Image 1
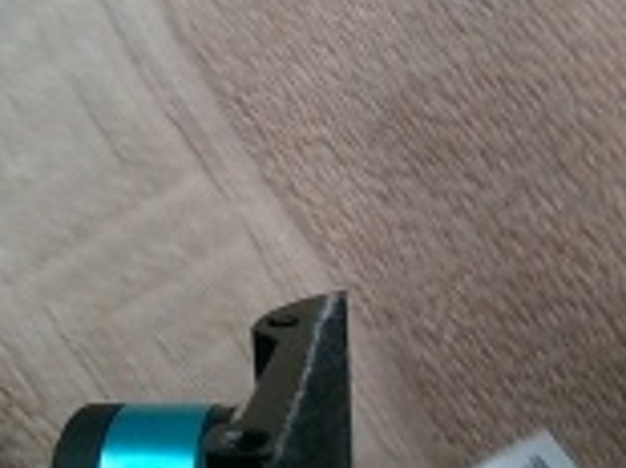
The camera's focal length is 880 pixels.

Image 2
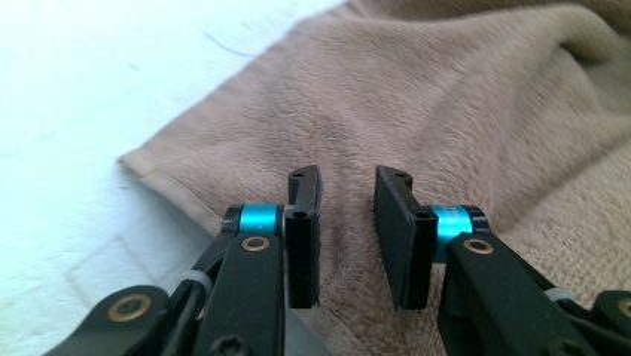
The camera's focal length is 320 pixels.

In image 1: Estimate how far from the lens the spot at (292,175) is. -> 0.170 m
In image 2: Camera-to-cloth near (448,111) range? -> 0.127 m
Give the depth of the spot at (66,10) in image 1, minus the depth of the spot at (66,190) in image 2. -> 0.074 m
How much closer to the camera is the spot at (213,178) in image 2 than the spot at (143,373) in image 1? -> 0.030 m
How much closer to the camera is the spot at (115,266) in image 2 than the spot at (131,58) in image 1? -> 0.071 m
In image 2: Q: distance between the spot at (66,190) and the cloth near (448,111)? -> 0.155 m
